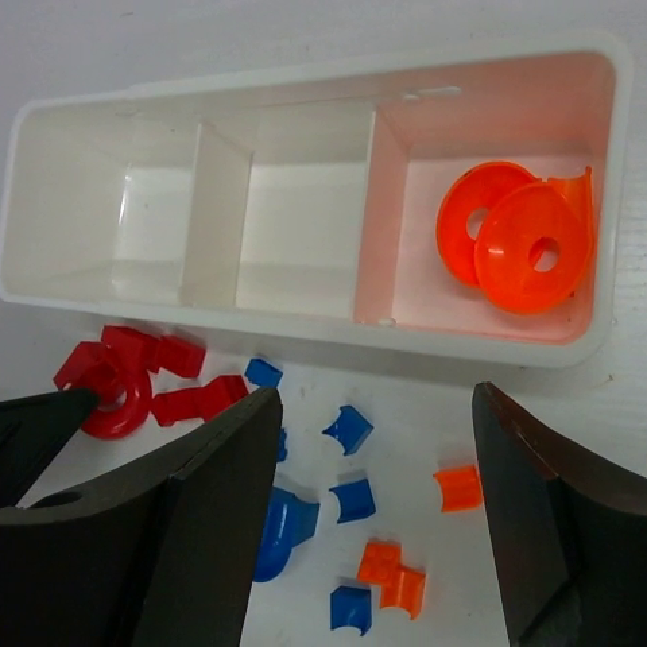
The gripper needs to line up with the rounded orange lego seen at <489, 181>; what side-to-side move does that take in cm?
4.1 centimetres to the right.

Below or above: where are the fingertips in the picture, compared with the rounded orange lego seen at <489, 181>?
Below.

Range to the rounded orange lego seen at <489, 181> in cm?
20.0 centimetres.

